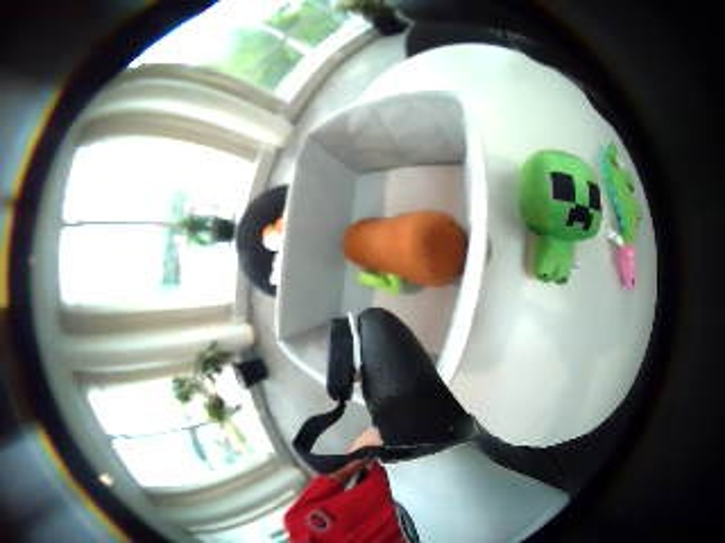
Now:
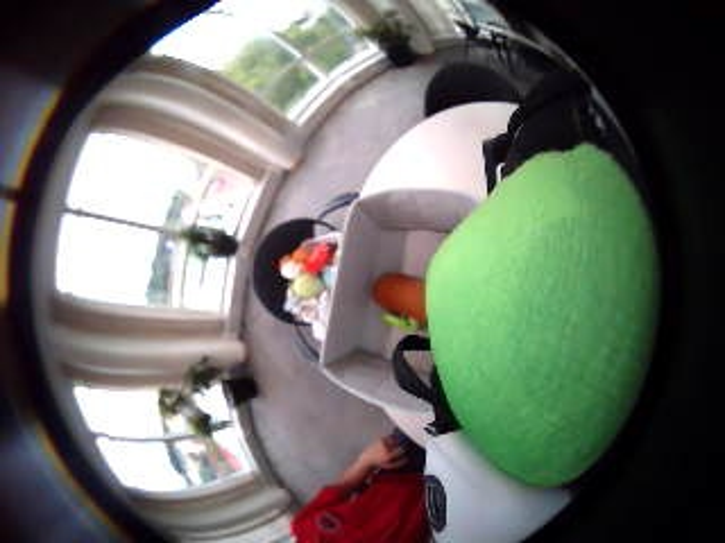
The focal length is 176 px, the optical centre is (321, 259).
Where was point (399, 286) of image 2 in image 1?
[372, 233]
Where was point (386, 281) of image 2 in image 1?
[357, 231]
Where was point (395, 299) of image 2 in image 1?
[367, 252]
